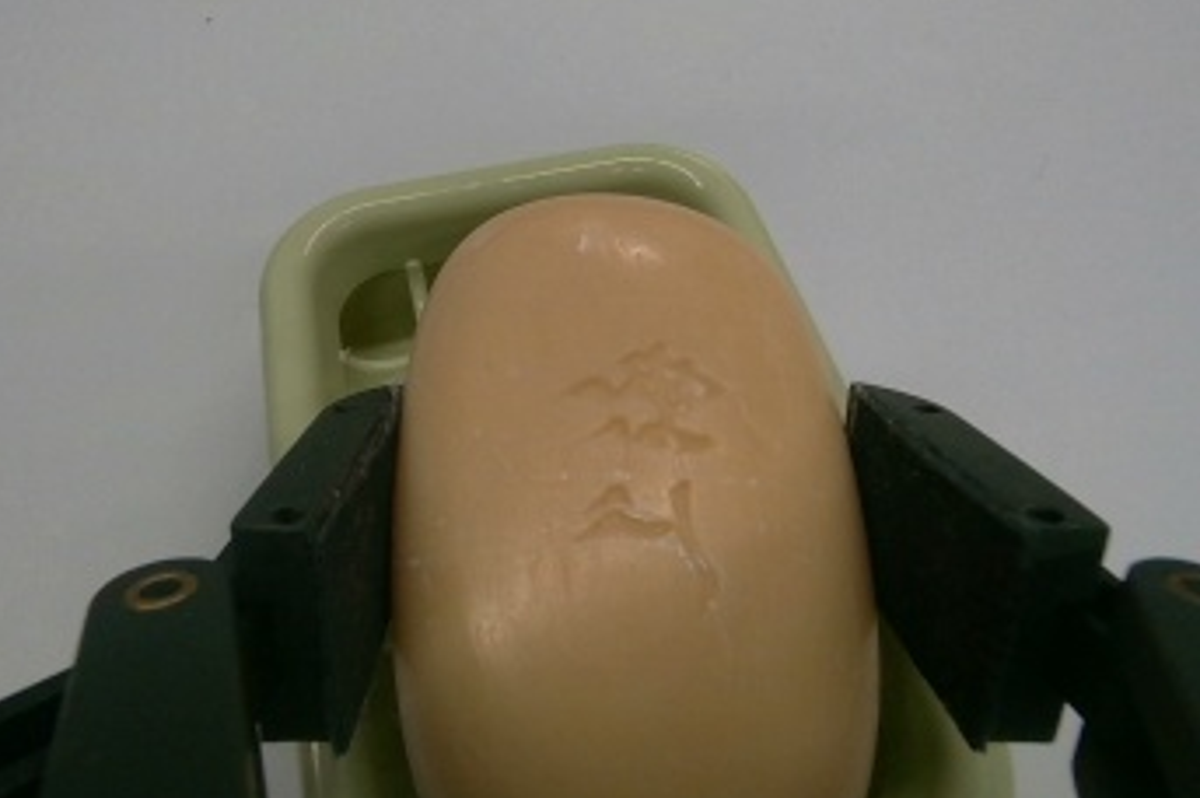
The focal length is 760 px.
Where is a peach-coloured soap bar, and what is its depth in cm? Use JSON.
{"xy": [634, 610], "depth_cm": 7.2}
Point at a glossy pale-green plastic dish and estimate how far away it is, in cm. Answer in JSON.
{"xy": [362, 250], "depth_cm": 13.2}
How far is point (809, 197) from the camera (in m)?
0.173
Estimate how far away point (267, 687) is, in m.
0.070
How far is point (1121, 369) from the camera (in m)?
0.153
